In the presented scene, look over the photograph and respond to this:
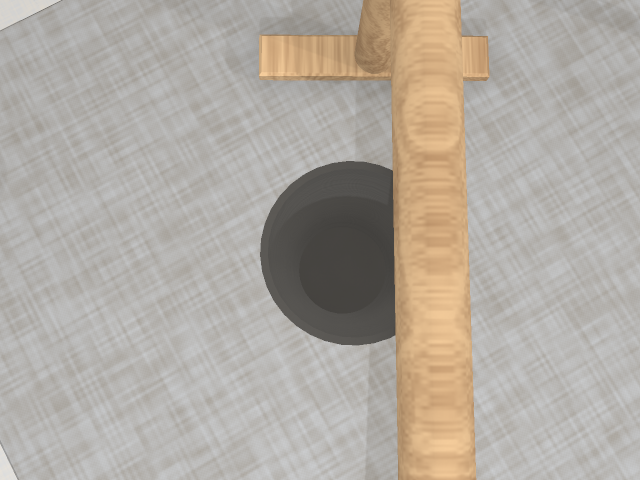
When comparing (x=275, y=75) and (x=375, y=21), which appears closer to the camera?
(x=375, y=21)

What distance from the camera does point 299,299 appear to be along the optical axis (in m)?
0.293

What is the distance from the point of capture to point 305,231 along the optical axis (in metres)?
0.313

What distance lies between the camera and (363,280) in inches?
13.11

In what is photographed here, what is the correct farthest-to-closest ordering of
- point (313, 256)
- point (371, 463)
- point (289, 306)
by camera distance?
1. point (371, 463)
2. point (313, 256)
3. point (289, 306)

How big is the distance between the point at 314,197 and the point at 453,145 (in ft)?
0.223

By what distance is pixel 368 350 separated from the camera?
0.436 m

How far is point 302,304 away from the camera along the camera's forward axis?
290mm

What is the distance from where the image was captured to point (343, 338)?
0.248 metres

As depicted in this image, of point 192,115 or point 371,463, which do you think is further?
point 192,115

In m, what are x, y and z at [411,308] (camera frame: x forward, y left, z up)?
(0.230, -0.032, -0.024)

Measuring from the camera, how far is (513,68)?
0.464 meters

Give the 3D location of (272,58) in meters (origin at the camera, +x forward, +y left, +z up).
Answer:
(0.450, 0.033, 0.125)

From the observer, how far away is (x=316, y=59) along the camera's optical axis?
0.450 metres

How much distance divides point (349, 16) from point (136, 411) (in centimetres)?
31.0

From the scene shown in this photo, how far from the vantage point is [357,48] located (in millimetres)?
432

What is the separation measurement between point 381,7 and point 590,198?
0.206 m

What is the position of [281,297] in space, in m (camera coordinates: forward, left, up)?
(0.251, 0.015, -0.022)

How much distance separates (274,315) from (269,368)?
1.38 inches

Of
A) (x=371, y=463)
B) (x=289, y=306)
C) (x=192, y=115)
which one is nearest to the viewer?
(x=289, y=306)

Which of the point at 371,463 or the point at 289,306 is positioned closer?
the point at 289,306

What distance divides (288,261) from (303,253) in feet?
0.115

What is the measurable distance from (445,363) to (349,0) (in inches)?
12.86
